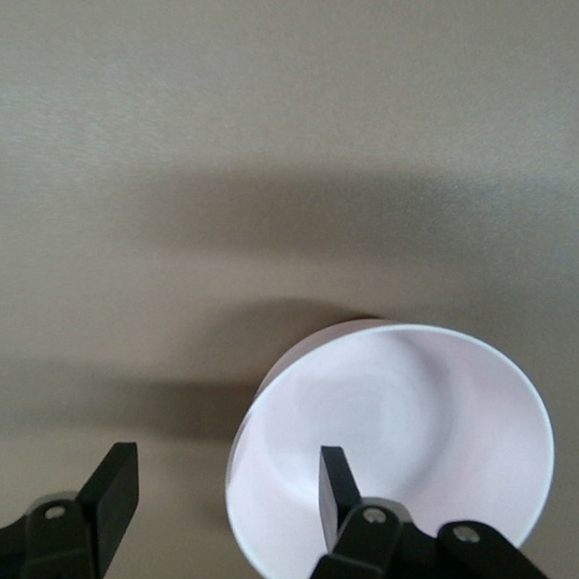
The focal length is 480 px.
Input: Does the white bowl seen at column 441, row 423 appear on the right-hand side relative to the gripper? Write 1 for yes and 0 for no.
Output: 1
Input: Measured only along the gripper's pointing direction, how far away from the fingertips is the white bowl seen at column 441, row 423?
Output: Still 4.8 centimetres.
